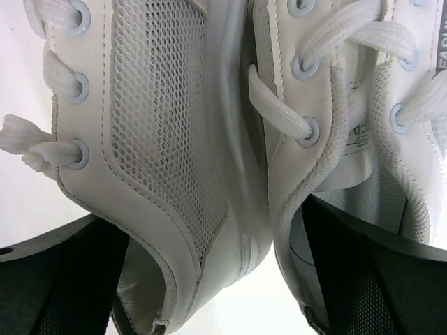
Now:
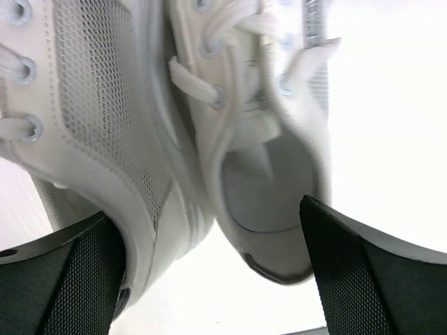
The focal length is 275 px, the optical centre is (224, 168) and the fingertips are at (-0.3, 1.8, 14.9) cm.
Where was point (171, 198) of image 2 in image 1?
[224, 230]
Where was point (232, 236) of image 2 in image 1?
[293, 287]
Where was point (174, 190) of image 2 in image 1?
[228, 220]
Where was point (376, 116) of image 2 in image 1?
out of view
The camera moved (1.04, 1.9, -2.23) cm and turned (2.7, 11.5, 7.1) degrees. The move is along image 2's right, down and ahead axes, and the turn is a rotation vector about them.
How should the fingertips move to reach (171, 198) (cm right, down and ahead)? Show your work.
Same point in image 1: (224, 230)
Lens distortion: small
With the camera's turn undone = (224, 230) rotated by (-2.7, -11.5, -7.1) degrees = (177, 248)
Disparity in y = 248 - 198 = 50 px
Pixels from centre = 248 - 168 = 80 px
Depth = (focal length * move down - pixels from centre * move ahead) / disparity = (275 * 1.9 - 80 * (-2.23)) / 50 = (522.5 - (-178.4)) / 50 = 700.9 / 50 = 14.0 cm
Right of the camera = (x - centre x) * depth / focal length = (171 - 224) * 14.0 / 275 = -2.7 cm
Down from the camera = (y - centre y) * depth / focal length = (198 - 168) * 14.0 / 275 = 1.5 cm
From the fingertips = (right, down, depth) - fingertips = (-2.7, 1.5, 14.0) - (-0.3, 1.8, 14.9) = (-2.4, -0.3, -0.9) cm
Between the fingers? maybe
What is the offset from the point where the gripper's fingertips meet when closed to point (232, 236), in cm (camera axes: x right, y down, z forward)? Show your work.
Same point in image 1: (293, 287)
Lens distortion: small
With the camera's turn undone = (293, 287) rotated by (-2.7, -11.5, -7.1) degrees = (252, 292)
Disparity in y = 292 - 236 = 56 px
Pixels from centre = 292 - 168 = 124 px
Depth = (focal length * move down - pixels from centre * move ahead) / disparity = (275 * 1.9 - 124 * (-2.23)) / 56 = (522.5 - (-276.52)) / 56 = 799.02 / 56 = 14.3 cm
Right of the camera = (x - centre x) * depth / focal length = (232 - 224) * 14.3 / 275 = 0.4 cm
Down from the camera = (y - centre y) * depth / focal length = (236 - 168) * 14.3 / 275 = 3.5 cm
From the fingertips = (right, down, depth) - fingertips = (0.4, 3.5, 14.3) - (-0.3, 1.8, 14.9) = (0.7, 1.7, -0.6) cm
Between the fingers? yes
